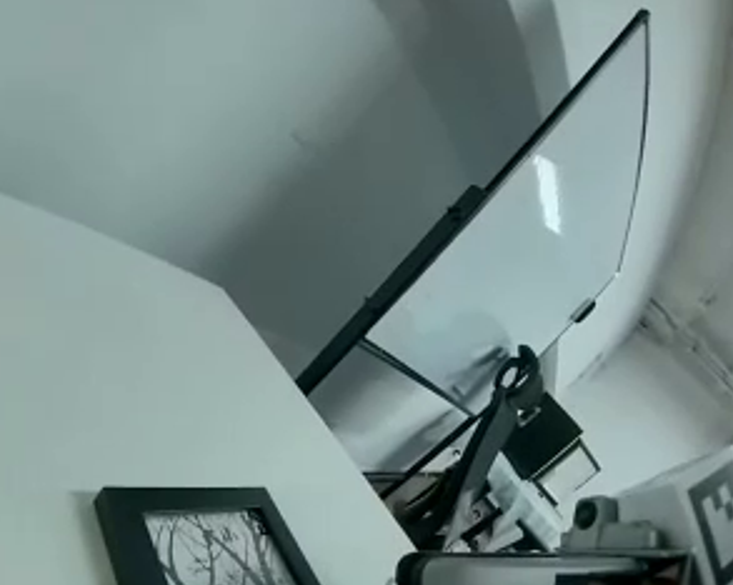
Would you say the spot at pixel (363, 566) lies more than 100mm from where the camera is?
yes
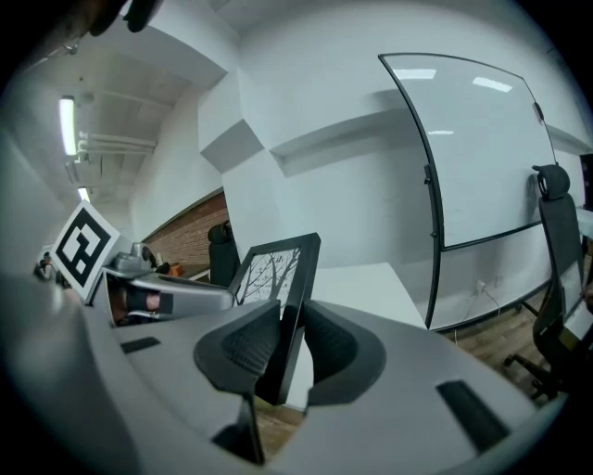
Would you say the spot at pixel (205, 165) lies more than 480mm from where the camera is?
yes
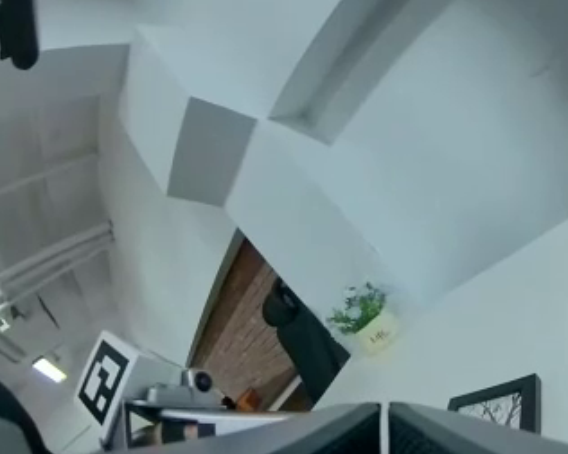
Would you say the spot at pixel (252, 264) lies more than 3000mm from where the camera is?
no
